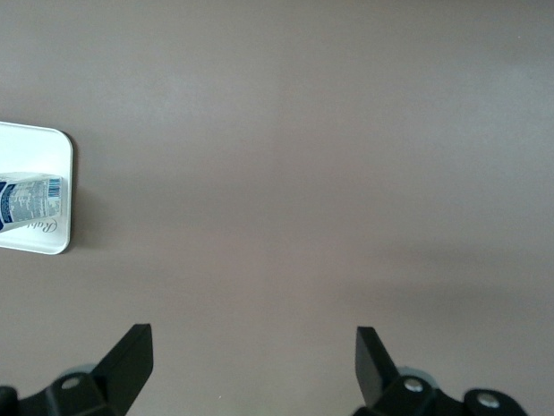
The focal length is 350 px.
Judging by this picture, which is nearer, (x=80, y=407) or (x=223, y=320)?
(x=80, y=407)

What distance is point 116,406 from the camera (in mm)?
118

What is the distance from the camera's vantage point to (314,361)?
0.616 meters

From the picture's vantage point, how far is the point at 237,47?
1.783ft

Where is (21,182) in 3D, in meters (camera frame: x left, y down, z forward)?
(0.386, -0.039, 0.523)

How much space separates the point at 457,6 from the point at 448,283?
17.02 inches

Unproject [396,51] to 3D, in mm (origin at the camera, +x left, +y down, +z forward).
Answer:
(-184, -240, 526)

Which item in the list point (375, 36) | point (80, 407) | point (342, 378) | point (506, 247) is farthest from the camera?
point (342, 378)

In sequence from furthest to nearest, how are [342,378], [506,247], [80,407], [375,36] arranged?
[342,378], [506,247], [375,36], [80,407]

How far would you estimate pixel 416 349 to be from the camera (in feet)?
1.961

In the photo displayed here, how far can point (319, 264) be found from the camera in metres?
0.588

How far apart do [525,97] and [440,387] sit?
0.505 metres

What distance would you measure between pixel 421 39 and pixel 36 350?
2.854 feet

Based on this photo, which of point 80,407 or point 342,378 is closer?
point 80,407

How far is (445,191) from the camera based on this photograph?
0.553 metres

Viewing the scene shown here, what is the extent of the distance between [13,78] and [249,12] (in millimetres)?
409

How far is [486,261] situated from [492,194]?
112 mm

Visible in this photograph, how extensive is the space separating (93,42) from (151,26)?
10.1cm

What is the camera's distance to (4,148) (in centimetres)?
59.3

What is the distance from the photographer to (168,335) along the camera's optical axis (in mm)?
630

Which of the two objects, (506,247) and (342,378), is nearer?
(506,247)

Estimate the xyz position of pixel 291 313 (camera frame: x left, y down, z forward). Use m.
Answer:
(-0.025, 0.185, 0.605)

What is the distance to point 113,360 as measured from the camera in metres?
0.119
